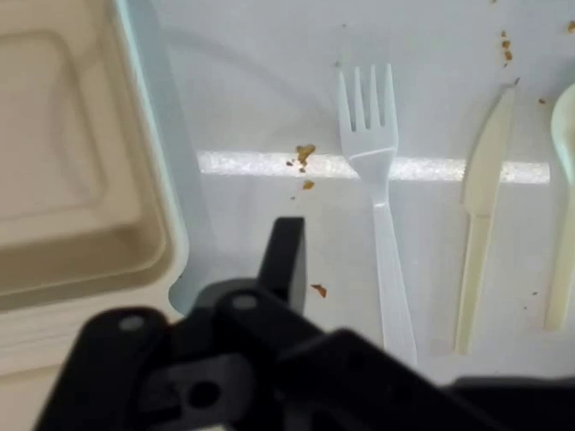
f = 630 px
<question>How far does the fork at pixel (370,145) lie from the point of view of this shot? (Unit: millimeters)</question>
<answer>284 millimeters</answer>
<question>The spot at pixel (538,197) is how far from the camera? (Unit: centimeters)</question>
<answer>30.3 centimeters</answer>
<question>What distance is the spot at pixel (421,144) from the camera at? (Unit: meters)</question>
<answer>0.290 meters</answer>
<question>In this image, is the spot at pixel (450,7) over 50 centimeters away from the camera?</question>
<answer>nope</answer>
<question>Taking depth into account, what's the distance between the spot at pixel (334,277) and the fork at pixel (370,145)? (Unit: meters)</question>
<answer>0.073 meters</answer>
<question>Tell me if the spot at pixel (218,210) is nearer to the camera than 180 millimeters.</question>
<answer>nope</answer>
